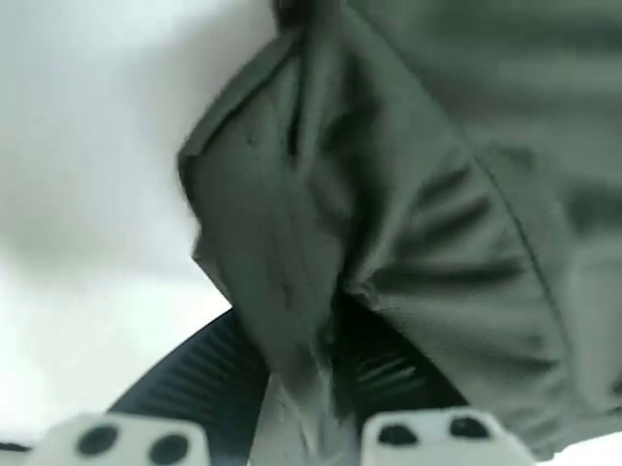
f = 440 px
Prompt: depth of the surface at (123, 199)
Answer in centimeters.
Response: 10.8 cm

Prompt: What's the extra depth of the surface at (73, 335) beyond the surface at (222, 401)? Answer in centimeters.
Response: 4.3 cm

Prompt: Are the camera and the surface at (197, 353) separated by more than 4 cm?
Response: Yes

